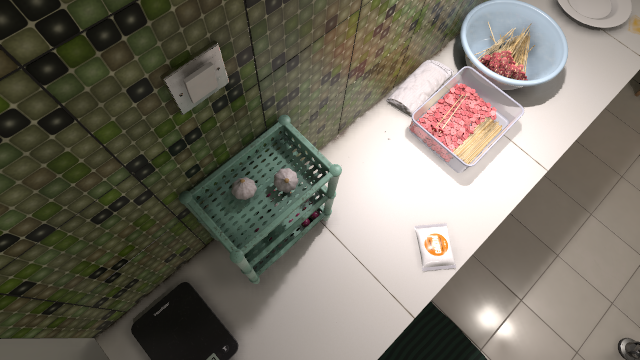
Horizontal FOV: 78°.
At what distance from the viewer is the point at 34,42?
0.349m

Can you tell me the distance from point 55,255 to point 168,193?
19.2 centimetres

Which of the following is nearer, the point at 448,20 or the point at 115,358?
the point at 115,358

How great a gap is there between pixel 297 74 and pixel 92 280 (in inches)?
21.33

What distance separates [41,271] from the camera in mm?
602

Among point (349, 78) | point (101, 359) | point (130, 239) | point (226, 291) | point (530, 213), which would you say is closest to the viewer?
point (130, 239)

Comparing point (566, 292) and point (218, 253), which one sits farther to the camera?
point (566, 292)

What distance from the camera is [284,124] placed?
0.800 metres

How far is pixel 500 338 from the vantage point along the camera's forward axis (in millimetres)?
1750

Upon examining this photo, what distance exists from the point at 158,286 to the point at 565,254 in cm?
183.0

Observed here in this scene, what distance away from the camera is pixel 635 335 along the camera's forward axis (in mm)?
1779

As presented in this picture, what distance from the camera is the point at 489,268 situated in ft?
6.111

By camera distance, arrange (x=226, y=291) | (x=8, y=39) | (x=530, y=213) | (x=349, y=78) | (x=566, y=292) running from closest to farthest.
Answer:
(x=8, y=39) < (x=349, y=78) < (x=226, y=291) < (x=566, y=292) < (x=530, y=213)

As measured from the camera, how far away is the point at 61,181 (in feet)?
1.626

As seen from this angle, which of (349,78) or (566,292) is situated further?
(566,292)

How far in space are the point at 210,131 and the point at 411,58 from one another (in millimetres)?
734

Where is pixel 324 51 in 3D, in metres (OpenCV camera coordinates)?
(0.009, -0.243, 0.748)

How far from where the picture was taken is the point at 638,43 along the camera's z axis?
1368 millimetres

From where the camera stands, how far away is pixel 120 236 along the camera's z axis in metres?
0.696

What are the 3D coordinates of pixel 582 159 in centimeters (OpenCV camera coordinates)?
(139.3, -10.9, 210.0)

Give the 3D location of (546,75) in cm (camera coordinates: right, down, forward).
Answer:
(66.9, -30.8, 116.8)

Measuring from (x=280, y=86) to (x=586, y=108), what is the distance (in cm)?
106.6

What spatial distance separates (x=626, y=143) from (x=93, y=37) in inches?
101.58
